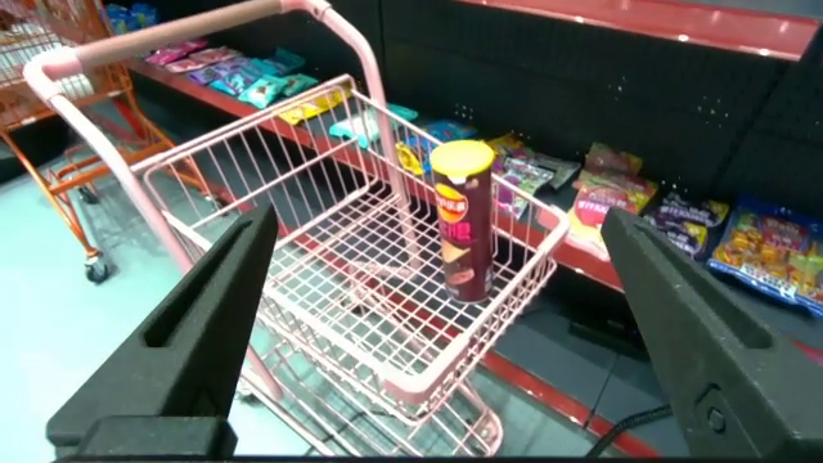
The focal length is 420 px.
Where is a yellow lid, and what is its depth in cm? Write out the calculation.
Pixel: (461, 158)
Endpoints: (430, 158), (493, 158)
Size in pixels = 493 - 430 = 63 px
Real size: about 6.5 cm
Depth = focal length * real size / size in pixels = 420 * 6.5 / 63 = 43.3 cm
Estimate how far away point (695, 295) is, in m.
0.083
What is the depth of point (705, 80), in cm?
73.5
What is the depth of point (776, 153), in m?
0.737
